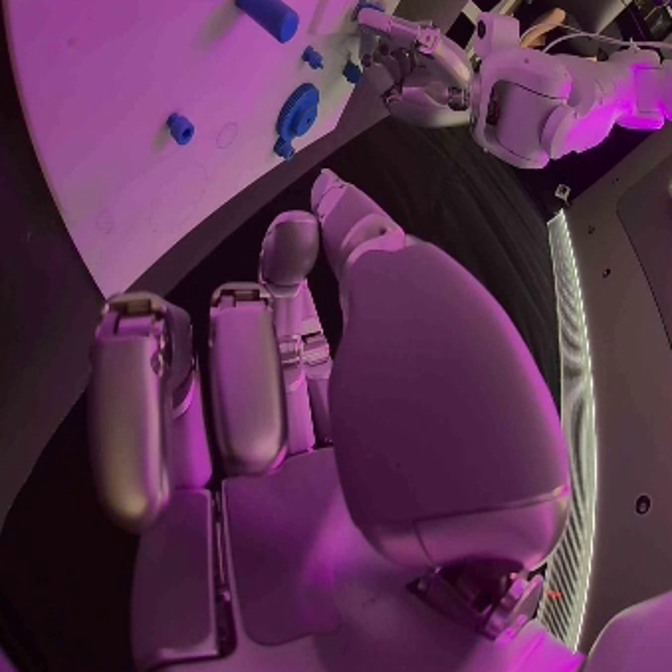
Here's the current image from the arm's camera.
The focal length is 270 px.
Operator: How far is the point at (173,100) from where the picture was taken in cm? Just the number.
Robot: 11.4
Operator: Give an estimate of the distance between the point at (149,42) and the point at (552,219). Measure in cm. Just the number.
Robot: 332.3
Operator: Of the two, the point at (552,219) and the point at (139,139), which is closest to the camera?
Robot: point at (139,139)
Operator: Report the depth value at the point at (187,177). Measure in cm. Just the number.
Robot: 18.8
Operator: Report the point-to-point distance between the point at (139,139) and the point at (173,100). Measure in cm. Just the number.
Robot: 2.7
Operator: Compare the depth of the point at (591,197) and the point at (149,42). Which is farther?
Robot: point at (591,197)
